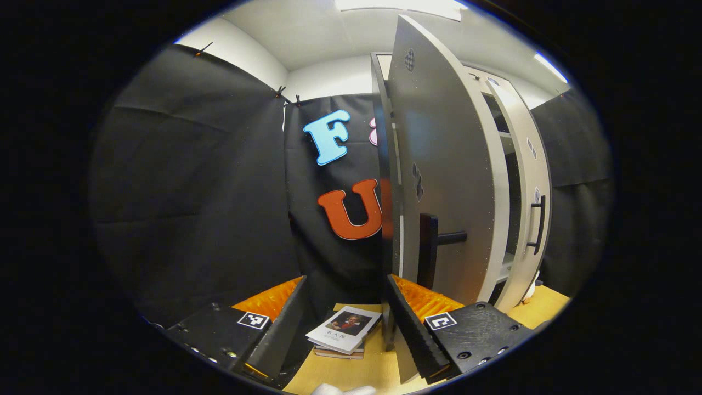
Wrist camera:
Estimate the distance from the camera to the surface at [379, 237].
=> 90.1 cm
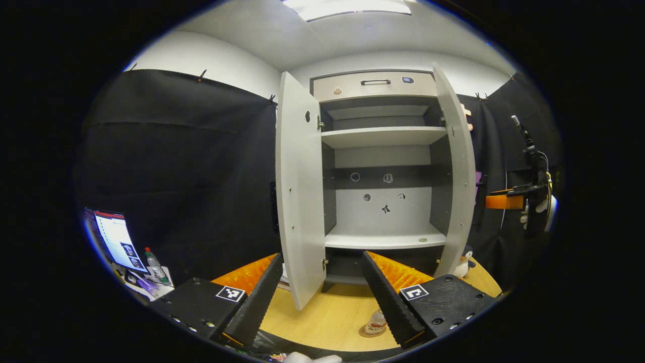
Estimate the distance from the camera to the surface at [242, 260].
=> 83.4 cm
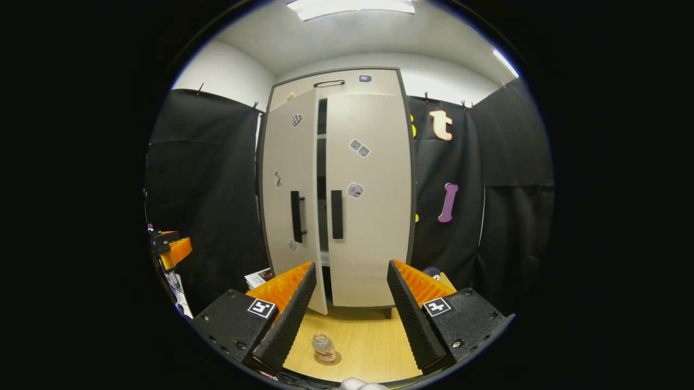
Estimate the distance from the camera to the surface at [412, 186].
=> 42.9 cm
